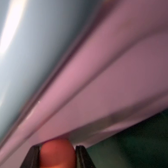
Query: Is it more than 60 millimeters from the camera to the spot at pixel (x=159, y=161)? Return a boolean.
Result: True
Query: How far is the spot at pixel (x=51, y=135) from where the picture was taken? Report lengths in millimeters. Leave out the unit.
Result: 92
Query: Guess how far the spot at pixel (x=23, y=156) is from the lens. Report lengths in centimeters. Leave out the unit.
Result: 10.5
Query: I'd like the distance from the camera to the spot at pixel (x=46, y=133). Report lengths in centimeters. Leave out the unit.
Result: 8.8
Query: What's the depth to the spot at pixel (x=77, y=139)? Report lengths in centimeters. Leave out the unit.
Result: 11.3
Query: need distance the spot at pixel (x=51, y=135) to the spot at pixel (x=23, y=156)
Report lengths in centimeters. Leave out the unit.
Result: 3.5
